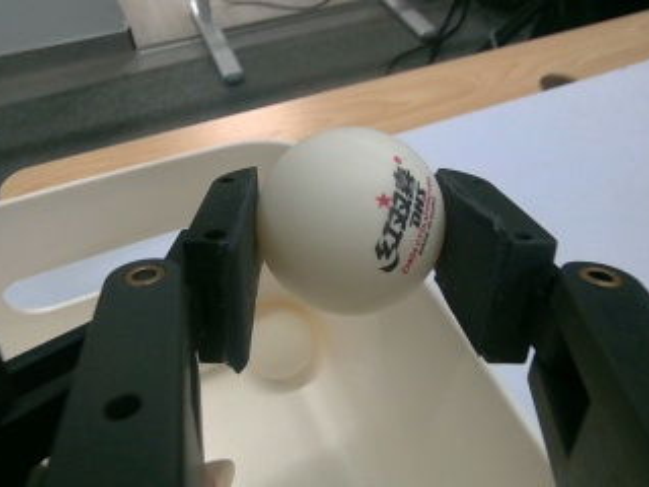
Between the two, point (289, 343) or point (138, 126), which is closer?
point (289, 343)

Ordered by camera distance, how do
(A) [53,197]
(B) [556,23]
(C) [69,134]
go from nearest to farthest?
(A) [53,197], (C) [69,134], (B) [556,23]

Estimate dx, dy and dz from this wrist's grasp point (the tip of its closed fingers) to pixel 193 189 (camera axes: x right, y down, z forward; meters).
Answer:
(-0.053, -0.016, 0.060)

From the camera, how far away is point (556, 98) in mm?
434

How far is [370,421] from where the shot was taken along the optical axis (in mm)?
221

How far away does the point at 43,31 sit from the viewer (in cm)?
145.5

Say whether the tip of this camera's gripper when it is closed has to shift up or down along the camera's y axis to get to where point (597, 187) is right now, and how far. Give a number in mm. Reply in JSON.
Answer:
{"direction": "up", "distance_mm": 41}

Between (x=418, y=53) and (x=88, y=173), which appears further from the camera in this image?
(x=418, y=53)

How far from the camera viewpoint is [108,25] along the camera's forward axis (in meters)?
1.522

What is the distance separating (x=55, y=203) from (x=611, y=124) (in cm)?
45.8

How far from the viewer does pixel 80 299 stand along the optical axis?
182 millimetres

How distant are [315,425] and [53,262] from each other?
0.154 metres

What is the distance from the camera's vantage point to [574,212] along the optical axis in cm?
34.7

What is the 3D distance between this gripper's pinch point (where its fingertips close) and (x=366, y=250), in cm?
1.6

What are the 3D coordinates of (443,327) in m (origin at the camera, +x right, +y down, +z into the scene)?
(0.036, 0.026, 0.135)

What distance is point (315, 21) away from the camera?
1.794 metres

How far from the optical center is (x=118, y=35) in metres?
1.538

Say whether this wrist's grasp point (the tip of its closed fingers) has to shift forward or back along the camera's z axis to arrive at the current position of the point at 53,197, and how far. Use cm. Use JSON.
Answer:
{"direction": "forward", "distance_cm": 3.7}

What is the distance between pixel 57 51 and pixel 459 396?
181.6cm

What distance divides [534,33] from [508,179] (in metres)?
1.468

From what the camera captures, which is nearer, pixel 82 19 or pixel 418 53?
pixel 82 19

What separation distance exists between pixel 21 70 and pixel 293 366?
1746 mm

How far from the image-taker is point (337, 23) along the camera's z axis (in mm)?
1798

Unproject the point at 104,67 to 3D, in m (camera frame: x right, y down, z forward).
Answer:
(-0.775, -0.617, 1.527)

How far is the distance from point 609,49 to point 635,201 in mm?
284

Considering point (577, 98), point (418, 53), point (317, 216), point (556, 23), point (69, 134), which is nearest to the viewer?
point (317, 216)

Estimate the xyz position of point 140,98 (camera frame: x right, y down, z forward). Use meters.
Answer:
(-0.610, -0.481, 1.447)
